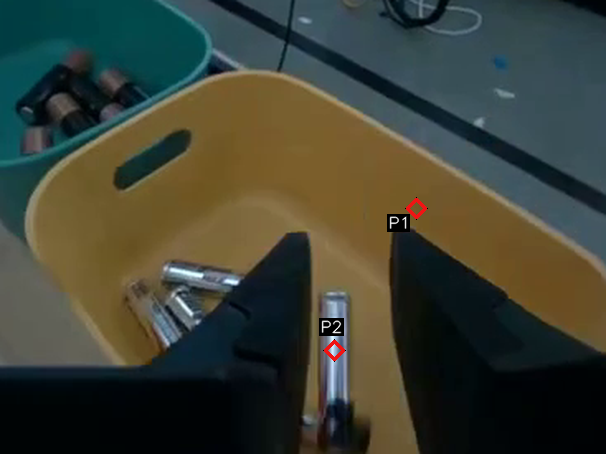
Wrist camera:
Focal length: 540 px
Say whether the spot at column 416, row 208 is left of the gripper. nope
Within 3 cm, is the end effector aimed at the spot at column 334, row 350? nope
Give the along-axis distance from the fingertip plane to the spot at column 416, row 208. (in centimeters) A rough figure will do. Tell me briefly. Roughly 6 cm ahead of the tips.
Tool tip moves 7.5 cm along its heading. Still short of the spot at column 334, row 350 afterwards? nope
